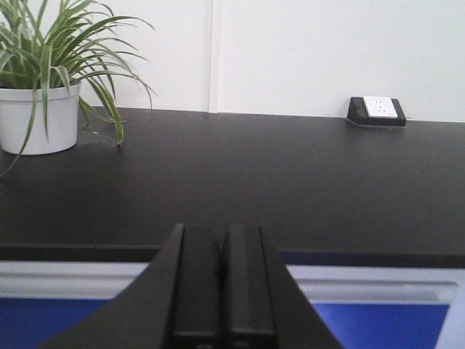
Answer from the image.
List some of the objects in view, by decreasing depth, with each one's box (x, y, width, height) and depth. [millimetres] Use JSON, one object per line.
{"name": "black power outlet box", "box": [347, 97, 59, 30], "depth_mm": 1082}
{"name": "potted spider plant", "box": [0, 0, 153, 177], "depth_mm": 598}

